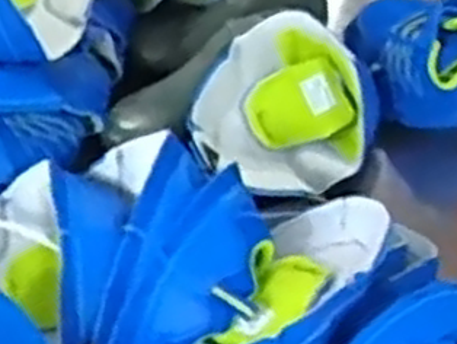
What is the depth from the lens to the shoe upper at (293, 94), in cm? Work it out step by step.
Opposite edges: (217, 63), (363, 166)
Physical span across the line of sight ≈ 16.4 cm
Span in the image = √((363 − 217)² + (166 − 63)²) = 179 px
Focal length ≈ 990 px
Distance = focal length × physical span / span in the image = 990 × 16.4 / 179 = 90.7 cm
